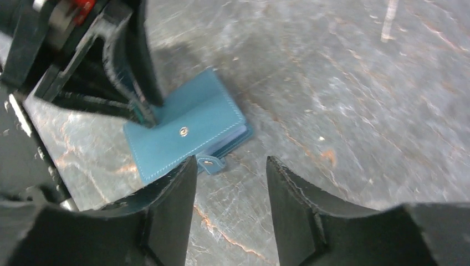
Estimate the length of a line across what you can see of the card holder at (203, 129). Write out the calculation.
Physical size ≈ 10.3 cm
Edge pixels: (138, 170), (236, 104)
Size in the image = √((236 − 138)² + (170 − 104)²) = 118 px
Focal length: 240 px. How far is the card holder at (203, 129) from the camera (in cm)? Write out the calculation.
Distance from the camera = focal length × physical size ÷ size in the image = 240 × 10.3 ÷ 118 = 20.9 cm
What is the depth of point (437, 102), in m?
0.254
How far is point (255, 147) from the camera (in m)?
0.253
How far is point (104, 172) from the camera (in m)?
0.251
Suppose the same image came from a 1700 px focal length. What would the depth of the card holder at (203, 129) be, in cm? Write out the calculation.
Distance from the camera = focal length × physical size ÷ size in the image = 1700 × 10.3 ÷ 118 = 148.4 cm
